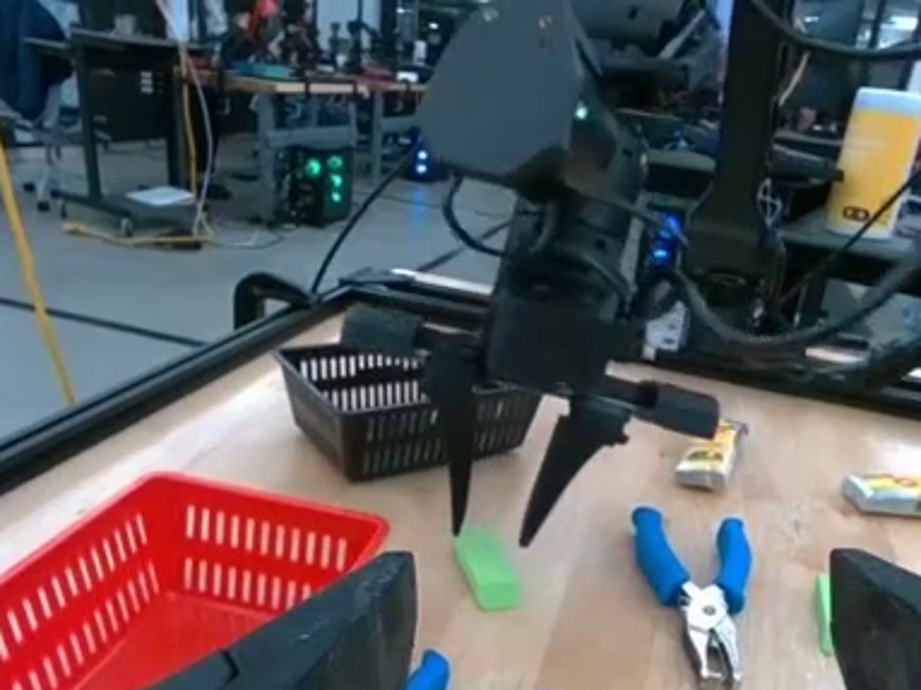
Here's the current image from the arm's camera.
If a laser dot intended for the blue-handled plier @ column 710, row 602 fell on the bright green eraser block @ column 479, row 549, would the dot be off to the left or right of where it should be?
left
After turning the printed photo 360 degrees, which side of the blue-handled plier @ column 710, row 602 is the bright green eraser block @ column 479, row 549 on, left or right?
left
